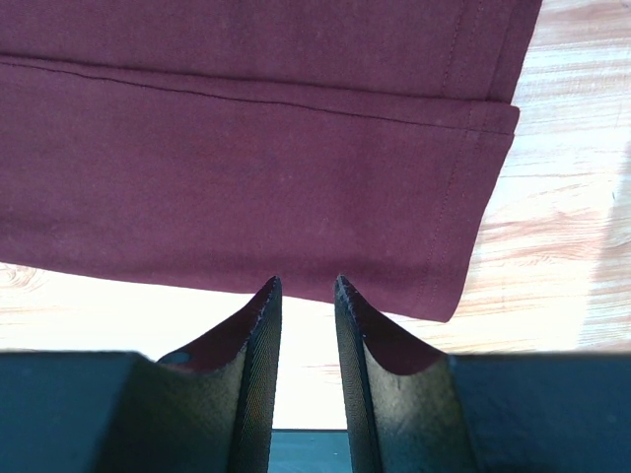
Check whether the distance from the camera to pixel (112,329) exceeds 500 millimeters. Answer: no
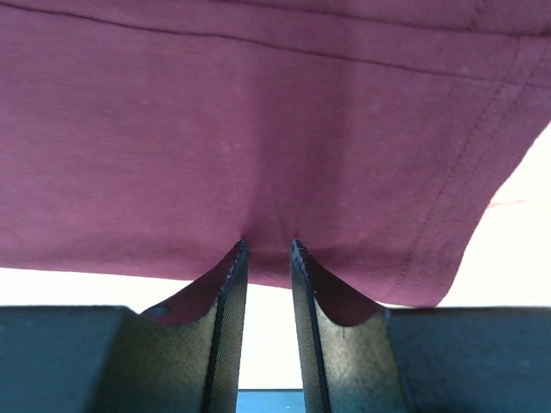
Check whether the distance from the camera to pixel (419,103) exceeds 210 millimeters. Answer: no
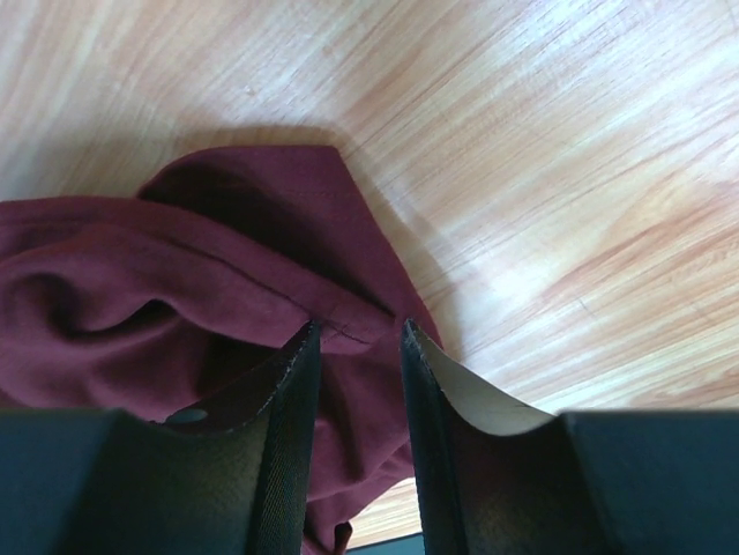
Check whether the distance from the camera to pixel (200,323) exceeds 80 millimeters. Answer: yes
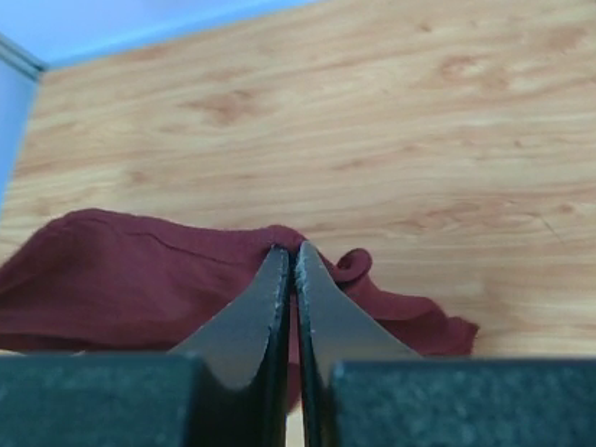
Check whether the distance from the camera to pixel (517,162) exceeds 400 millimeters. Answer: yes
